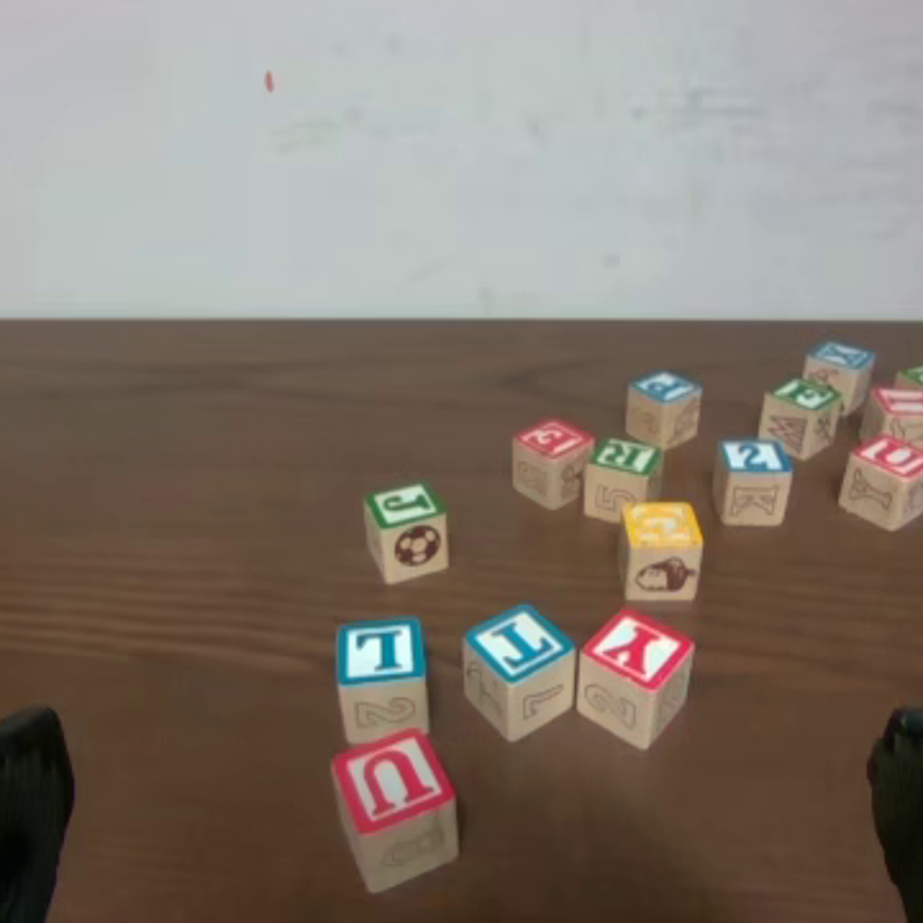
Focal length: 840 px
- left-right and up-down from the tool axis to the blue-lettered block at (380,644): Left 2.9 cm, down 11.7 cm
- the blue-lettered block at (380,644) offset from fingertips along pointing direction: 16.7 cm
